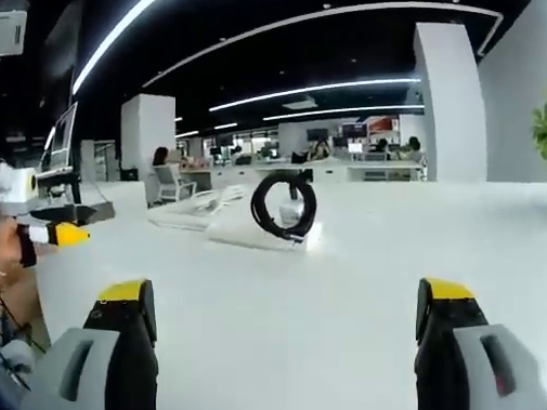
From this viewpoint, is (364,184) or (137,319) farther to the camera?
(364,184)

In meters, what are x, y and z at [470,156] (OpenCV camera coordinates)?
(2.242, -0.499, 1.846)

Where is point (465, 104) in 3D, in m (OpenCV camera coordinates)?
(2.219, -1.115, 1.757)

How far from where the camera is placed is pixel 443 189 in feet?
2.407

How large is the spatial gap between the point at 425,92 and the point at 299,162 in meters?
2.073

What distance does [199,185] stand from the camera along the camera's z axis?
3526 millimetres

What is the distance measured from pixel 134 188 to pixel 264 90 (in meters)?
3.629

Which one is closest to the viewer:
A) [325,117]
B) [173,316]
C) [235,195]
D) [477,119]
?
[173,316]

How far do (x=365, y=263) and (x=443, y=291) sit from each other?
23.3cm

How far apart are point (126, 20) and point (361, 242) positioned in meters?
3.053

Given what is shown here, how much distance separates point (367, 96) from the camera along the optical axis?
438.3 cm

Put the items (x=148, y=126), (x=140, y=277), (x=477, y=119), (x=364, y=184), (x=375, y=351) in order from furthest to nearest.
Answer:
1. (x=148, y=126)
2. (x=477, y=119)
3. (x=364, y=184)
4. (x=140, y=277)
5. (x=375, y=351)

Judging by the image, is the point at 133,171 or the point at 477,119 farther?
the point at 133,171

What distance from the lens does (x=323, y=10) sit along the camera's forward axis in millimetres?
2002

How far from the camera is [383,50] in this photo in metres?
2.725

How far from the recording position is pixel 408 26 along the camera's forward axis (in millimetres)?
1957

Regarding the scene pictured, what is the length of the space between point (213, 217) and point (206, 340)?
1.454 feet

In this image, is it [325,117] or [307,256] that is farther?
[325,117]

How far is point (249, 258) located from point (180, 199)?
3.101m

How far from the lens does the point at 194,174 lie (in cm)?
347.8

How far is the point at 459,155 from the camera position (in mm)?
1915

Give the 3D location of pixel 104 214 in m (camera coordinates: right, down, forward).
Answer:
(-1.622, 0.133, 1.763)

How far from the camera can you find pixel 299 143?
5.067 m
